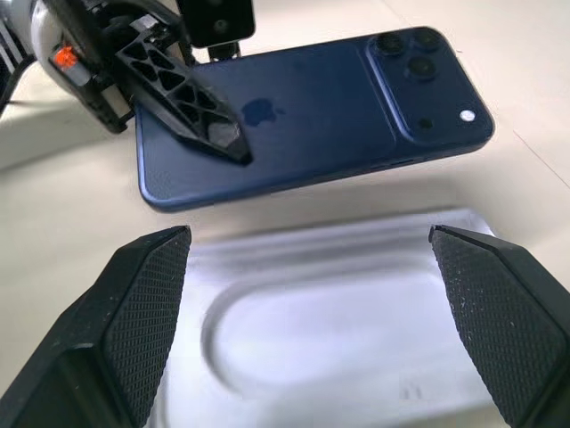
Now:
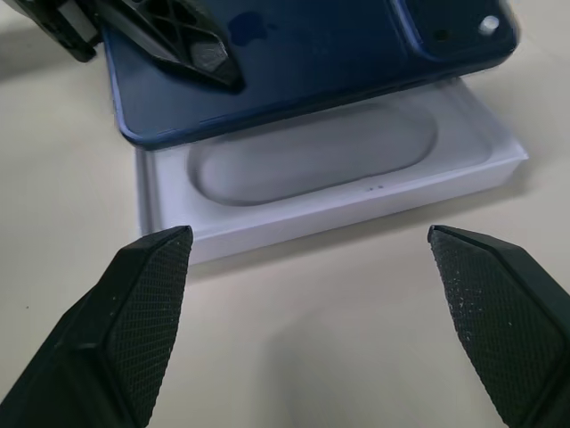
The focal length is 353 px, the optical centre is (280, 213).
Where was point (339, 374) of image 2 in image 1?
out of view
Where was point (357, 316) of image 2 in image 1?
out of view
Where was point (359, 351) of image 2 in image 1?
out of view
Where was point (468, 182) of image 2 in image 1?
hidden
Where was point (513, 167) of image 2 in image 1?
hidden
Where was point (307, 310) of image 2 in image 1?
out of view
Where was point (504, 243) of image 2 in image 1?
on the gripper
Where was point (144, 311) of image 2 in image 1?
on the gripper
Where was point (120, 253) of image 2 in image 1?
on the gripper
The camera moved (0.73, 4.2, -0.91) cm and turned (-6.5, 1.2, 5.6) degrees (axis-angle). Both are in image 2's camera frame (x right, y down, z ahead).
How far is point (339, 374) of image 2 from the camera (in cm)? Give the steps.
Same point in image 1: out of view, so can't triangulate
Depth by eye ≈ 13.4 cm
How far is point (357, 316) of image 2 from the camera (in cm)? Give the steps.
Same point in image 1: out of view, so can't triangulate
Depth by eye ≈ 14.5 cm
